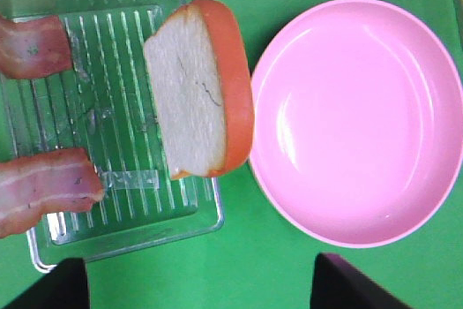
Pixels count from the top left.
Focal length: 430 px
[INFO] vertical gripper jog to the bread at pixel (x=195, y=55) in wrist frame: 4.7 cm up
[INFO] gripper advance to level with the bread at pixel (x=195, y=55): 15.5 cm
